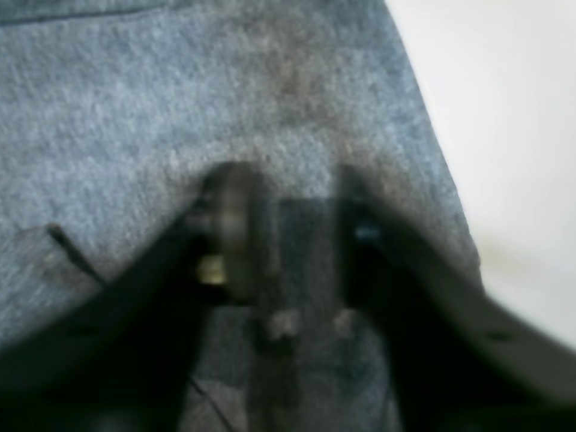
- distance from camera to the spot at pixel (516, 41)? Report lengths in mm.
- 124 mm
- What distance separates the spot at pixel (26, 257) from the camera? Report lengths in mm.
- 117 mm
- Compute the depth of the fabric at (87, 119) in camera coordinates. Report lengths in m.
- 0.125 m
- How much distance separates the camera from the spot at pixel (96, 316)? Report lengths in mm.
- 62 mm
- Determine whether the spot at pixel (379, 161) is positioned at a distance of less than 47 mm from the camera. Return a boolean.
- False
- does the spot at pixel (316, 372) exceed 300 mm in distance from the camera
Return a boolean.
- False
